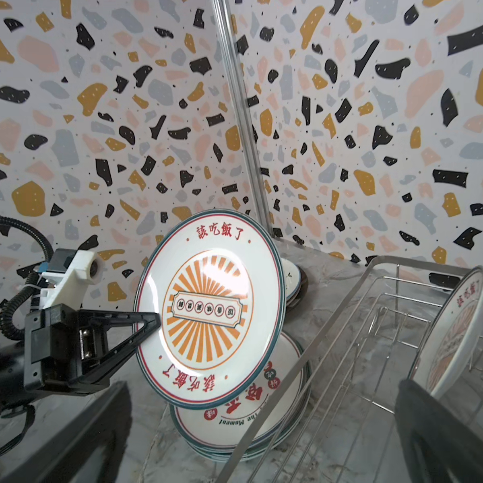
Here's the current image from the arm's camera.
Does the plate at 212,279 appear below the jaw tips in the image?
no
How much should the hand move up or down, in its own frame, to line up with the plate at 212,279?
75 mm down
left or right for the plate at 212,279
left
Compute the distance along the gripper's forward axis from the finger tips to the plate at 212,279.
~174 mm
